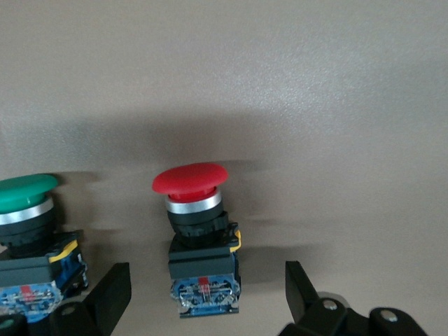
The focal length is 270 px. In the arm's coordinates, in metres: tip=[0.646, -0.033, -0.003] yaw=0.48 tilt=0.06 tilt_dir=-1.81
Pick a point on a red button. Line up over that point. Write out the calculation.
Red button: pixel (190, 182)
Going straight down, the gripper lands at: (207, 267)
Error right in the image: about -0.005 m
Error up in the image: about 0.057 m
Image right, in the arm's axes = (cos(yaw), sin(yaw)) = (cos(0.48), sin(0.48)) = (0.887, 0.462)
Image up, in the arm's axes = (-sin(yaw), cos(yaw)) = (-0.462, 0.887)
Move = error right * image right + error up * image up = -0.005 * (0.887, 0.462) + 0.057 * (-0.462, 0.887) = (-0.031, 0.048) m
New position = tip + move = (0.646, -0.033) + (-0.031, 0.048) = (0.615, 0.015) m
Distance to move = sqrt((-0.031)^2 + 0.048^2) = 0.057 m
Lined up before moving (within 0.02 m)? 0.057 >= 0.02, so no
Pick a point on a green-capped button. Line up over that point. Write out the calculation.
Green-capped button: pixel (22, 192)
Going straight down, the gripper lands at: (207, 267)
Error right in the image: about -0.095 m
Error up in the image: about 0.052 m
Image right, in the arm's axes = (cos(yaw), sin(yaw)) = (cos(0.48), sin(0.48)) = (0.887, 0.462)
Image up, in the arm's axes = (-sin(yaw), cos(yaw)) = (-0.462, 0.887)
Move = error right * image right + error up * image up = -0.095 * (0.887, 0.462) + 0.052 * (-0.462, 0.887) = (-0.108, 0.002) m
New position = tip + move = (0.646, -0.033) + (-0.108, 0.002) = (0.538, -0.031) m
Distance to move = sqrt((-0.108)^2 + 0.002^2) = 0.108 m
Lined up before moving (within 0.02 m)? 0.108 >= 0.02, so no
